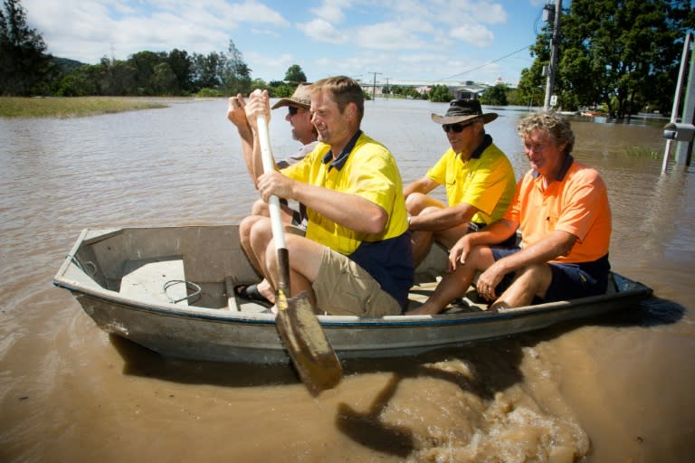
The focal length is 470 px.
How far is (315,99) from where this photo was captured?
9.25ft

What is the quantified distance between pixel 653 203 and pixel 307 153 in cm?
830

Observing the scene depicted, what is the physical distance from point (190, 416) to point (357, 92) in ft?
7.34

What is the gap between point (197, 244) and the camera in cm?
445

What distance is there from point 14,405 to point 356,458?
7.46 ft

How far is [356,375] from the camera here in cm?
333

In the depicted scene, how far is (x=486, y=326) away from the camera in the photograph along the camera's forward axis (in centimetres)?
350

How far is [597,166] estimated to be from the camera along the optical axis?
14367 millimetres

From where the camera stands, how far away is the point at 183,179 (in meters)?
10.6

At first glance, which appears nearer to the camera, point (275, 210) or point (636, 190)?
point (275, 210)

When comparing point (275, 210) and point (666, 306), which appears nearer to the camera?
point (275, 210)

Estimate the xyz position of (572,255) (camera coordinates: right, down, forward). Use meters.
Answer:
(1.76, 0.19, 3.70)

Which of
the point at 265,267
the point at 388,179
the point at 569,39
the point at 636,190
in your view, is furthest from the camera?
the point at 569,39

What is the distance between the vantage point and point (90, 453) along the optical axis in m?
2.65

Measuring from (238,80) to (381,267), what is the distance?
79.0m

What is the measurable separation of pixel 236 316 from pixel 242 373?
59 cm

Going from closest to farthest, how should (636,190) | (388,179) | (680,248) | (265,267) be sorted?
(388,179), (265,267), (680,248), (636,190)

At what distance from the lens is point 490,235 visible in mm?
3949

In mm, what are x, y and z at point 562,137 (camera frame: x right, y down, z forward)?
(1580, -688, 3479)

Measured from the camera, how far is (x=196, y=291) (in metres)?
4.20

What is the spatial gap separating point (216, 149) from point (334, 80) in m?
13.7

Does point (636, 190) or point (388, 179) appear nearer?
point (388, 179)

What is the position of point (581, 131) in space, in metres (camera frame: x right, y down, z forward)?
(13.62, -5.82, 27.55)
